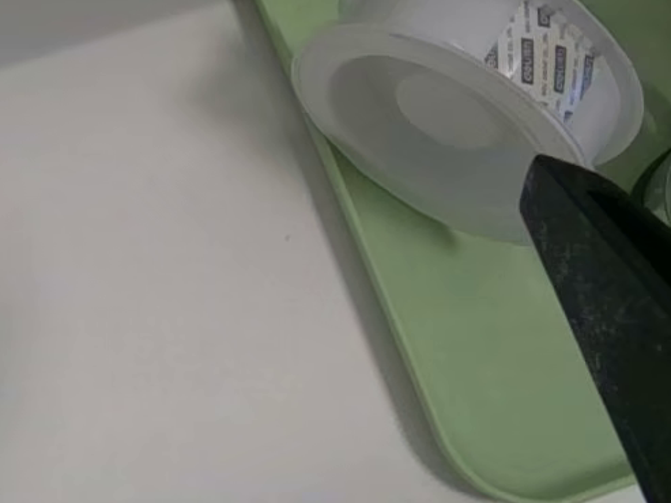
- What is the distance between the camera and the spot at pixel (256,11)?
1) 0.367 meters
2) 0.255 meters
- 1)
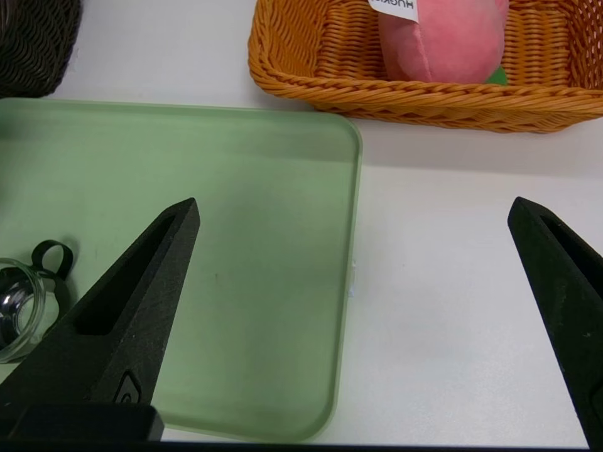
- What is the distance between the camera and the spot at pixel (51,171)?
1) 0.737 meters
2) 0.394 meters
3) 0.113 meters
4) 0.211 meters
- 2)
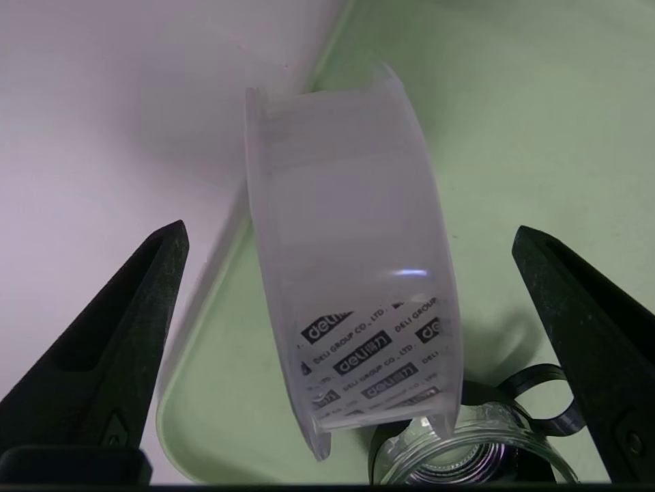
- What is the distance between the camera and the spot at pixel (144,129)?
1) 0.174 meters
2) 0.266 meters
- 1)
